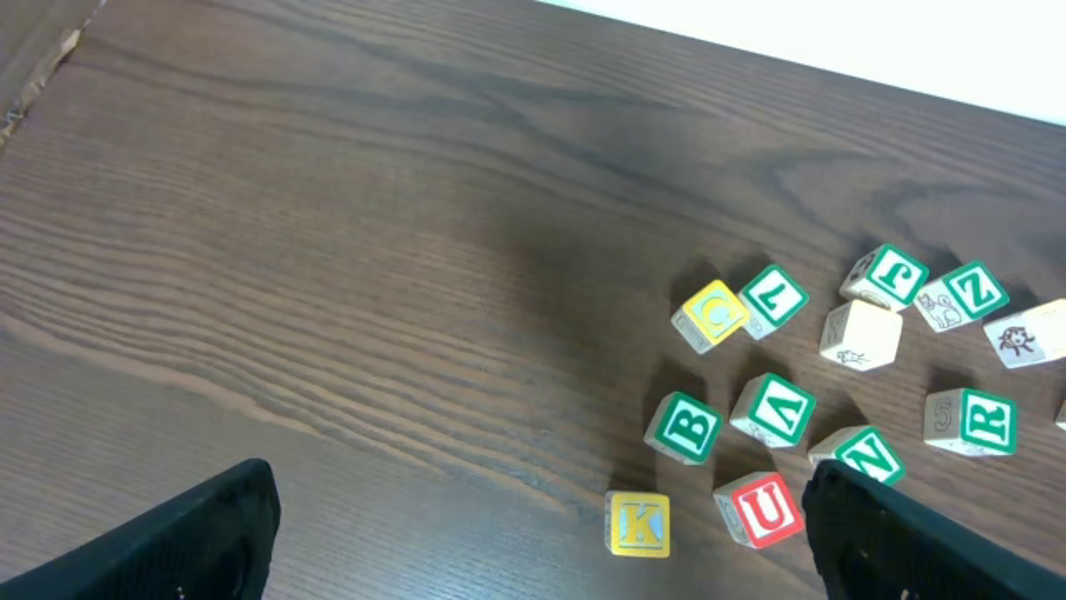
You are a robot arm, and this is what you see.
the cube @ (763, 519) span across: 3.8 centimetres
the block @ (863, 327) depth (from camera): 30.8 centimetres
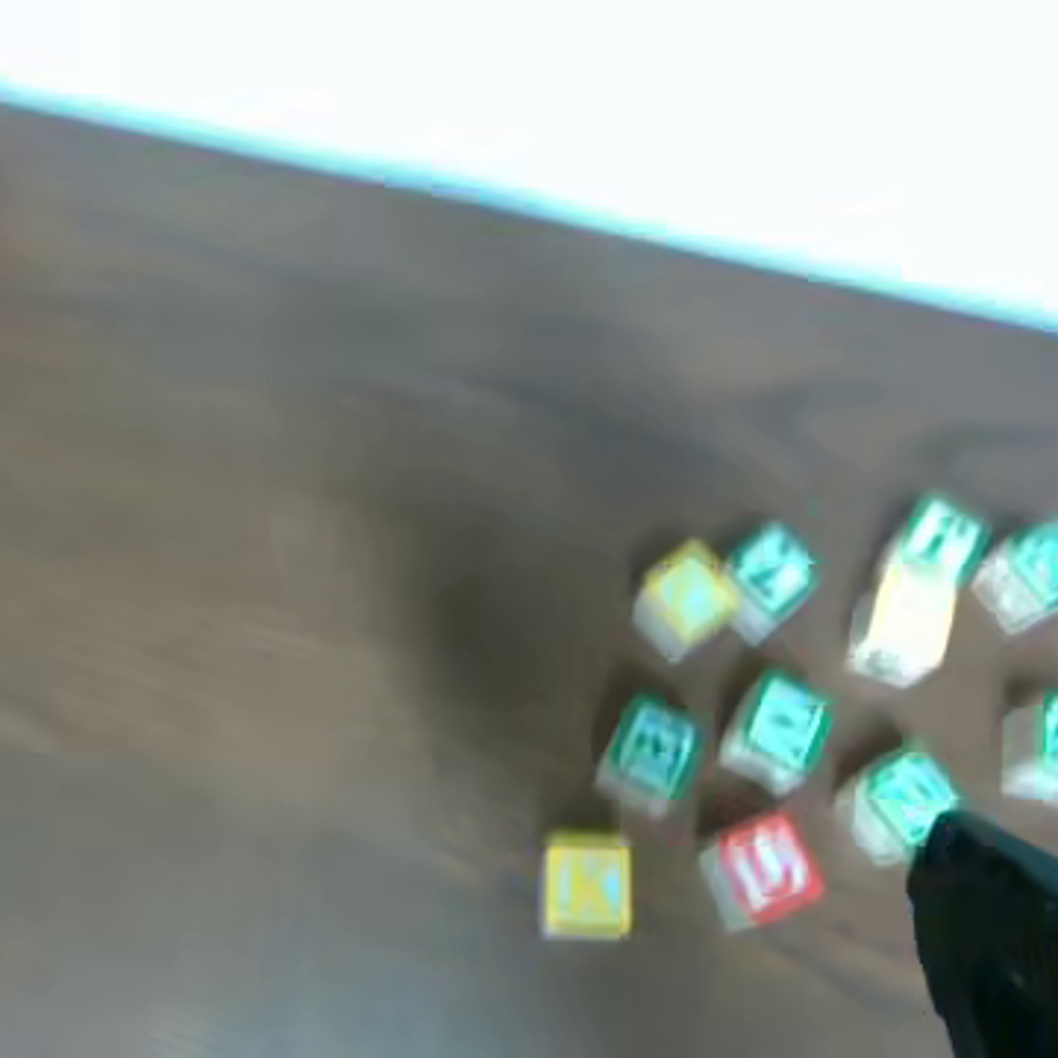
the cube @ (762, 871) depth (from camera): 34.9 centimetres
